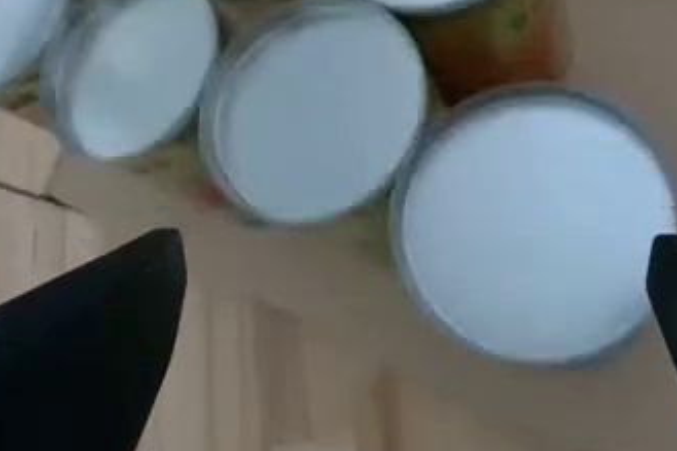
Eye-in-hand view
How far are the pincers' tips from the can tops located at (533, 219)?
Something like 5.7 centimeters.
